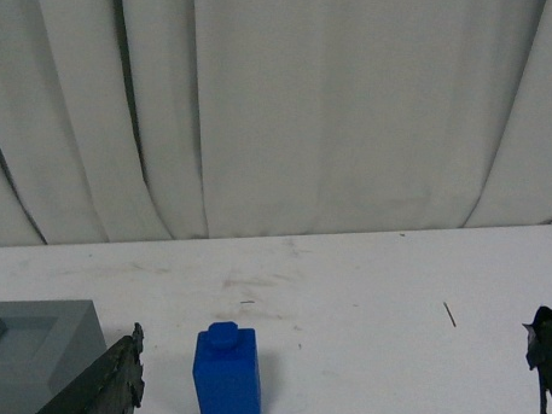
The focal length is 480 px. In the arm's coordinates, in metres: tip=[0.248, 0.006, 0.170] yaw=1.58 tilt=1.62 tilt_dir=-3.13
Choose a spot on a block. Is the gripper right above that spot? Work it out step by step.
Block: pixel (21, 350)
Where the gripper would land: below the picture
Gap right in the picture ≈ -0.210 m
Gap up in the picture ≈ 0.202 m
Picture right, in the arm's axes = (cos(yaw), sin(yaw)) = (cos(1.58), sin(1.58)) = (-0.009, 1.000)
Picture up, in the arm's axes = (-sin(yaw), cos(yaw)) = (-1.000, -0.009)
Move = gap right × picture right + gap up × picture up = -0.210 × (-0.009, 1.000) + 0.202 × (-1.000, -0.009) = (-0.200, -0.212) m
Goal = tip + move = (0.248, 0.006) + (-0.200, -0.212) = (0.048, -0.206) m
Length of the move = √((-0.200)² + (-0.212)²) = 0.291 m
Lined up (within 0.02 m)? 0.291 ≥ 0.02, so no
